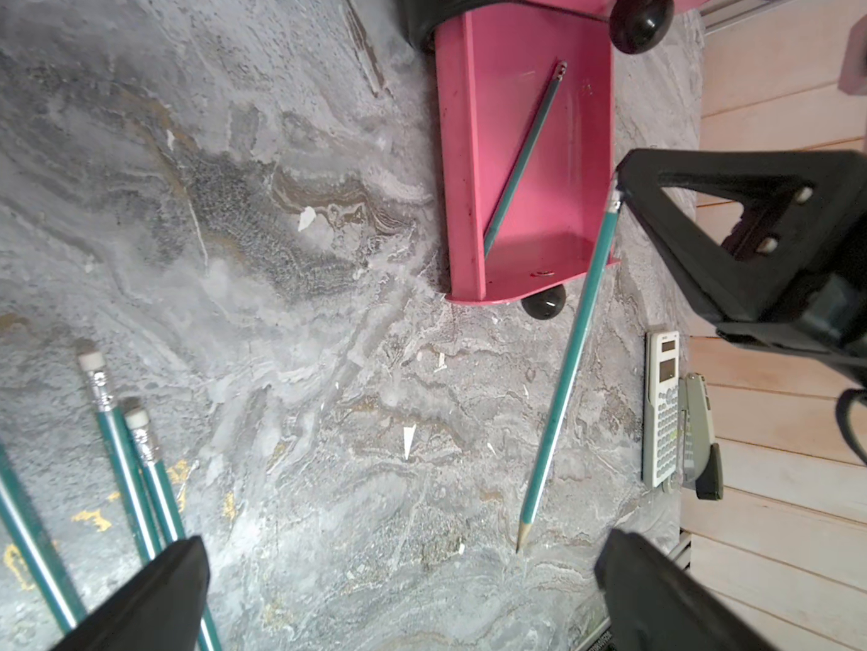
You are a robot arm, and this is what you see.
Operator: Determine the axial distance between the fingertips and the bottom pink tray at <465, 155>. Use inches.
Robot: Close to 6.8 in.
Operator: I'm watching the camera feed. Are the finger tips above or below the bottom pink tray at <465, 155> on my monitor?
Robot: The finger tips appear below the bottom pink tray at <465, 155> in the frame.
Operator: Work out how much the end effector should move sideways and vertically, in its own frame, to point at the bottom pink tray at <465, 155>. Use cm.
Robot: Go 3.2 cm right and 5.6 cm up.
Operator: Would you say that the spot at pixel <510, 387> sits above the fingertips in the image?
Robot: Yes.
